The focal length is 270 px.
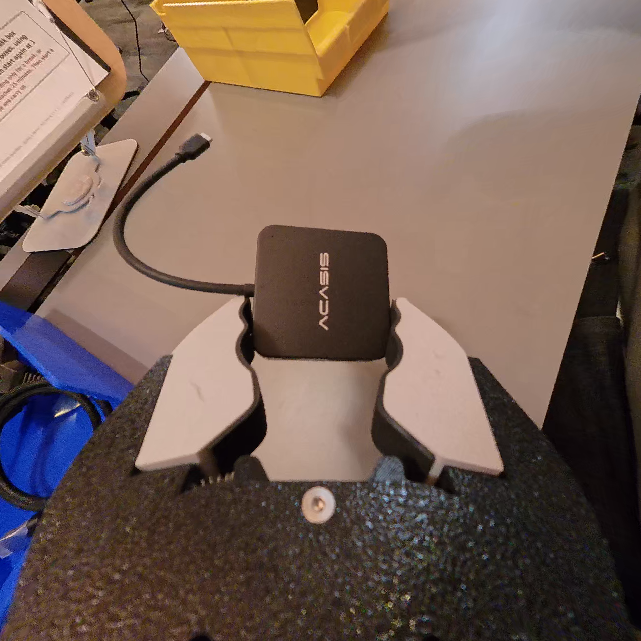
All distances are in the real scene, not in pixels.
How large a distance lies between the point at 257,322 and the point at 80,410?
31.0cm

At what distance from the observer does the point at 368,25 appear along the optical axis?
37.3 cm

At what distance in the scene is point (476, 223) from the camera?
0.818 ft

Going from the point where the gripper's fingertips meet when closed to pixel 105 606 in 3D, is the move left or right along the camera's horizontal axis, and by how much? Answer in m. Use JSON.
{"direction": "left", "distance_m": 0.030}

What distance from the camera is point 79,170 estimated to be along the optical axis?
0.479 meters

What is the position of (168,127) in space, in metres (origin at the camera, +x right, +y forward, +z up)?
(-0.262, 0.464, 0.334)

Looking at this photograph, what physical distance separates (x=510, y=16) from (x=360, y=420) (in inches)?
20.16

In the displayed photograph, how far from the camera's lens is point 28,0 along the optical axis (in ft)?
0.971

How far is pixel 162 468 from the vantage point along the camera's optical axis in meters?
0.059

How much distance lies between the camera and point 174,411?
70mm

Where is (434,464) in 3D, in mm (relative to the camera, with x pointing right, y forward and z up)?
(26, 61, -33)

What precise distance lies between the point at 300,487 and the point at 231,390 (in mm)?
35

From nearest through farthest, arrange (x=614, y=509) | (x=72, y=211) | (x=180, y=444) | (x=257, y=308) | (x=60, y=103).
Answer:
(x=180, y=444) → (x=257, y=308) → (x=614, y=509) → (x=60, y=103) → (x=72, y=211)

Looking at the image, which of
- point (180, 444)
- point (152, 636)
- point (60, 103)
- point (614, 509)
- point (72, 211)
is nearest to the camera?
point (152, 636)

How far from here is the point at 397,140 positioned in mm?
312

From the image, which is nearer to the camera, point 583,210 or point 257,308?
point 257,308

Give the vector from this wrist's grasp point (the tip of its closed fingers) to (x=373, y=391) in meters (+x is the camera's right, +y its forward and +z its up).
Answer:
(0.044, 0.079, -0.069)

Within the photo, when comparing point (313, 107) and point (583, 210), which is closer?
point (583, 210)

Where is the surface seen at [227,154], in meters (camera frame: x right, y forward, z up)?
(-0.135, 0.390, 0.241)

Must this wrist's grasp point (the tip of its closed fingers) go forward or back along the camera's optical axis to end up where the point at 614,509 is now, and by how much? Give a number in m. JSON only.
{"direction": "forward", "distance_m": 0.030}

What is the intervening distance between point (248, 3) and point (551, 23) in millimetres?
349

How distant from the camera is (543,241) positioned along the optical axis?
22.8cm

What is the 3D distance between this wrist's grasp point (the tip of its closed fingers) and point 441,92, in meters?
0.346

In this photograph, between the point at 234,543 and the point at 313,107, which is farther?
the point at 313,107

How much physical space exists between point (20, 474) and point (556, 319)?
0.529 metres

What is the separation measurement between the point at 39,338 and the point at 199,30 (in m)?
0.458

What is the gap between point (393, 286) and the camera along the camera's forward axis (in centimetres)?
25.0
